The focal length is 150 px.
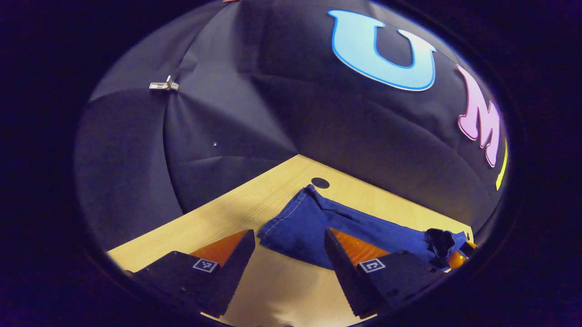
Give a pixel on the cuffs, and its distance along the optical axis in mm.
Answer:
[306, 195], 310 mm

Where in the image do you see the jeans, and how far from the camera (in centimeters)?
(295, 220), 24.9 centimeters

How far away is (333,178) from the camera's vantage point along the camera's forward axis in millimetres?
399

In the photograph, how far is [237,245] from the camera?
103 millimetres

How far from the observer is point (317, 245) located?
0.203 metres

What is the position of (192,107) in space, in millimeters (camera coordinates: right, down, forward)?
(-283, -191, 317)

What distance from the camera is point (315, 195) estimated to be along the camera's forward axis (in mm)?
306

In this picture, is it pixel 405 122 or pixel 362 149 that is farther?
pixel 362 149

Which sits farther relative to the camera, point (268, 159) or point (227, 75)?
point (268, 159)

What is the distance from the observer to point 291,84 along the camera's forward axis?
1.031 ft

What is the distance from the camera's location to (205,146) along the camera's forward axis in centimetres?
40.4

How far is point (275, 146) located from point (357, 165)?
9.98 inches

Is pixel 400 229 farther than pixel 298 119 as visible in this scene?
No

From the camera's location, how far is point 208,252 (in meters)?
0.084

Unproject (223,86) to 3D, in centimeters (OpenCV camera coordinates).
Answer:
(-19.1, -25.4, 32.1)

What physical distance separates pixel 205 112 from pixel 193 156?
16.8cm

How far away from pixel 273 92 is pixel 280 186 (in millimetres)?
282

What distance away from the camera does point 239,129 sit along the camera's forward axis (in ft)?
1.311

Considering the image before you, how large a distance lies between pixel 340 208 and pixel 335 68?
0.354 meters

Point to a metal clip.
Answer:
(164,85)
